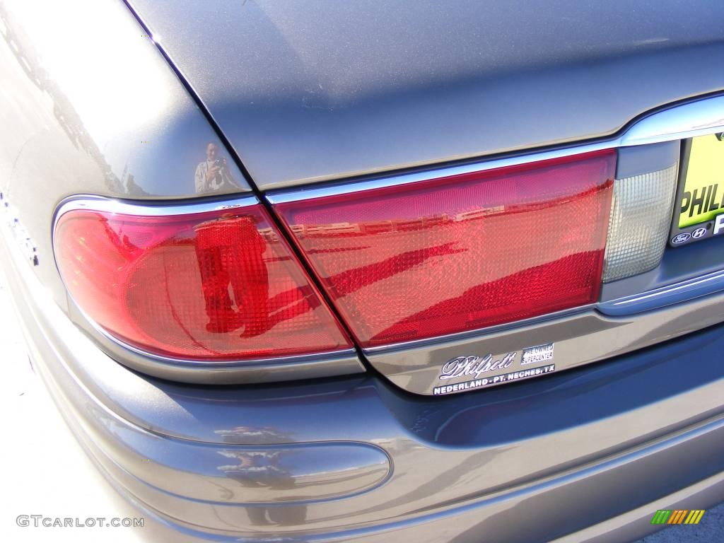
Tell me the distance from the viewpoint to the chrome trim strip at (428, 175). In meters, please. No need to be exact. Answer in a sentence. It's 1.2 meters away.
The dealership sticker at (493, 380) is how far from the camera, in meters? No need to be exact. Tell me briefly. Looks like 1.4 meters.
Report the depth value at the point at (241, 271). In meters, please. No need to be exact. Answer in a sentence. It's about 1.2 meters away.
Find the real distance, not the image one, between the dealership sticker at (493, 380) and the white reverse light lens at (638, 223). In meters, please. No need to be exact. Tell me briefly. Straight line: 0.3 meters.
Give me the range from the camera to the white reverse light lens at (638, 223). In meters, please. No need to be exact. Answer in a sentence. It's 1.4 meters away.
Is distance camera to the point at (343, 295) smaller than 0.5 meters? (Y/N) N.
